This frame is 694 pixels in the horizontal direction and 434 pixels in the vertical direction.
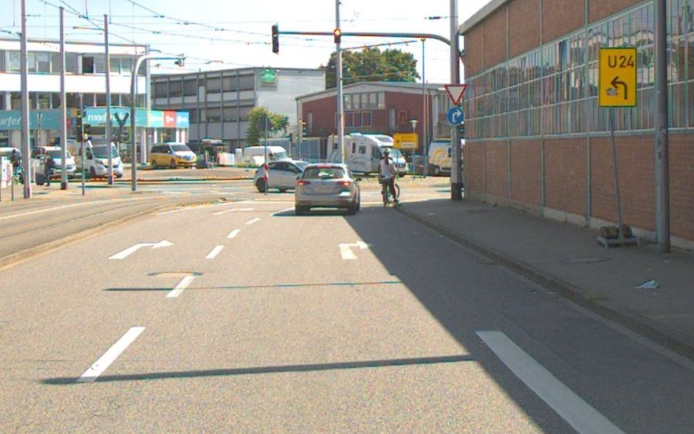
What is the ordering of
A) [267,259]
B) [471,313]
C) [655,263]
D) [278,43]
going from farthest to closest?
[278,43], [267,259], [655,263], [471,313]

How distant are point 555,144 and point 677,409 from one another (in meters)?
21.5

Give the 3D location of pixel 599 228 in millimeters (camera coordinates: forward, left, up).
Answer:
(25044, -4742, -210)

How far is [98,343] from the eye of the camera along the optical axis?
11.4 meters

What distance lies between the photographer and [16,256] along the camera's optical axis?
2089cm

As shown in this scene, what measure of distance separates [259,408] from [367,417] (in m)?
0.69

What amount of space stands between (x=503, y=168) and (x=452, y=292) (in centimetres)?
2135

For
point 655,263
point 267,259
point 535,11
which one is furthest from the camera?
point 535,11

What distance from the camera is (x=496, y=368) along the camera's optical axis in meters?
10.0

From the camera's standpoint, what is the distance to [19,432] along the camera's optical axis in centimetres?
767

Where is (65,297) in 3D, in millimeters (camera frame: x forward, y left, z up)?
(15379, 3261, -892)

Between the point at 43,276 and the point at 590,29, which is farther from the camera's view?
the point at 590,29

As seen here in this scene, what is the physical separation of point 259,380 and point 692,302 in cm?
548

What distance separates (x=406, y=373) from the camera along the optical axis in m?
9.86

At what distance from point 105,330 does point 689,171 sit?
10207 mm

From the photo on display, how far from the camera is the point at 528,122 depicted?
32.8 m

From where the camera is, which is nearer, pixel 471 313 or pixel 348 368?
pixel 348 368

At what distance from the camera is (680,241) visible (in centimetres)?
1989

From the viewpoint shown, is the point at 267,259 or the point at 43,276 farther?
the point at 267,259

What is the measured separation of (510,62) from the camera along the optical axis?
3537 cm

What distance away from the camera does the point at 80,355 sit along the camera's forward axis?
10838mm

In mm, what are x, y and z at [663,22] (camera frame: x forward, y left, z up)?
(19028, -4556, 2668)

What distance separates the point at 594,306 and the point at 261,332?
4.05m
